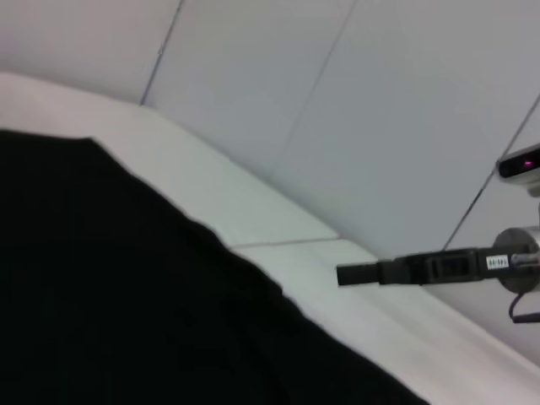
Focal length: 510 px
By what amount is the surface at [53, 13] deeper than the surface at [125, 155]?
The gap is 12.9 centimeters.
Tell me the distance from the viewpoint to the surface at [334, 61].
Looks like 102.1 centimeters.
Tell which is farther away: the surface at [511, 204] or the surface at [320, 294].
Probably the surface at [511, 204].
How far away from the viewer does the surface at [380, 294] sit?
The depth is 79.2 centimeters.
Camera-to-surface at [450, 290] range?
It's roughly 92.7 centimeters from the lens.
